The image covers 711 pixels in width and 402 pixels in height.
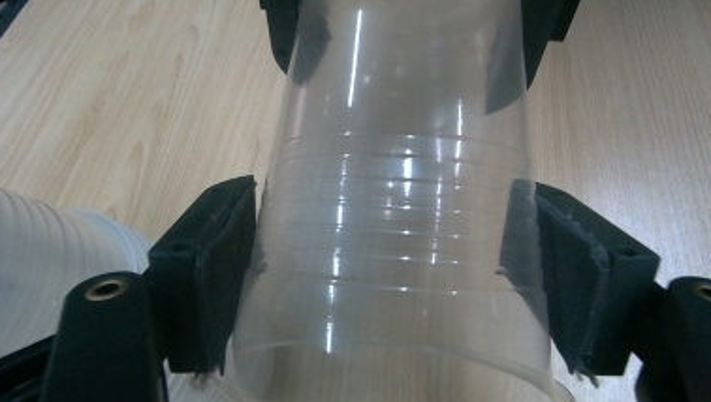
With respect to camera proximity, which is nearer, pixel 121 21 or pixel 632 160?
pixel 632 160

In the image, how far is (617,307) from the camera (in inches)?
2.79

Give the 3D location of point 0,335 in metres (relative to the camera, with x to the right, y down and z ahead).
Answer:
(-0.075, 0.029, 0.085)

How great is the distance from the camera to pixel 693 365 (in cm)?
5.6

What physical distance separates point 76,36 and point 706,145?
1.564ft

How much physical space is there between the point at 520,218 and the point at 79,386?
76mm

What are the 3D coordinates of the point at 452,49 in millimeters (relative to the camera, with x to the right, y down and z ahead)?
(22, -34, 92)

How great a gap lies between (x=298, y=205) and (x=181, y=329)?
31mm

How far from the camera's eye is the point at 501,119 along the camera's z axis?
9.5cm

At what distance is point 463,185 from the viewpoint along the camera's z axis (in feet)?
0.296

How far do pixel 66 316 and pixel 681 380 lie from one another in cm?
9.1

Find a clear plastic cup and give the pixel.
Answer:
[397,201]

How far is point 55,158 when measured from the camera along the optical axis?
29.4 centimetres

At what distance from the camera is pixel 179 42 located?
1.059 feet

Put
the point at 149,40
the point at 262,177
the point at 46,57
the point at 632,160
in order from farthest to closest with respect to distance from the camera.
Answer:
1. the point at 46,57
2. the point at 149,40
3. the point at 262,177
4. the point at 632,160

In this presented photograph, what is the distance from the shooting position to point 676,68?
0.204 metres

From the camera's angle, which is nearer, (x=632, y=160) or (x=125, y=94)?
(x=632, y=160)

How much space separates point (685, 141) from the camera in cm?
18.6
